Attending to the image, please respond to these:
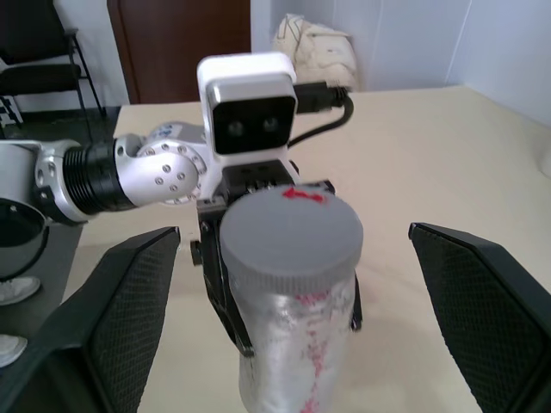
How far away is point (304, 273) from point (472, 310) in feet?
0.132

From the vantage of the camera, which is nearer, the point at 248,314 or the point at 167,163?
the point at 248,314

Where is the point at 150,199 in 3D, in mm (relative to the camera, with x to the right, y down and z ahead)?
(-91, -4, 257)

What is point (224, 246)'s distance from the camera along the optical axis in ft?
0.342

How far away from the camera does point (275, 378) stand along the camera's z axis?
12.3 cm

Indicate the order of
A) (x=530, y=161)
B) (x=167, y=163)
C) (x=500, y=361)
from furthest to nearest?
1. (x=530, y=161)
2. (x=167, y=163)
3. (x=500, y=361)

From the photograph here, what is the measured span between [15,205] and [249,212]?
0.682 feet

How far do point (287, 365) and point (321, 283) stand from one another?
0.041 metres

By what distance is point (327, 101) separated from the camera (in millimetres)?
195

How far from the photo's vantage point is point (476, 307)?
0.239 ft

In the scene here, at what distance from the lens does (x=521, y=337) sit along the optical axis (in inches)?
2.38

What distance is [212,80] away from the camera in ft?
0.513

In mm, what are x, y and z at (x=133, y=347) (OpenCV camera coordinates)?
(-29, 30, 70)

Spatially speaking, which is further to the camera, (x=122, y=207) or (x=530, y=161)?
(x=530, y=161)

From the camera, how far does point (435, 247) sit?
0.299ft

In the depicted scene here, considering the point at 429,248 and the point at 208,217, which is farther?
the point at 208,217

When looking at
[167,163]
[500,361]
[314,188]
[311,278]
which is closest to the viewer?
[500,361]

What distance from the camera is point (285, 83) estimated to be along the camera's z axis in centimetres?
16.4

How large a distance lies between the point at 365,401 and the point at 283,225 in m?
0.201

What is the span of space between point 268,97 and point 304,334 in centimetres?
10.6

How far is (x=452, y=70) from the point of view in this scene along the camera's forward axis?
2.769 ft

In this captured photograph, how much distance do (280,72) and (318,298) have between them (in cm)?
11.5

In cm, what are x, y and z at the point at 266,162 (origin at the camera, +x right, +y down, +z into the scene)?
(-0.2, -2.5, 20.3)
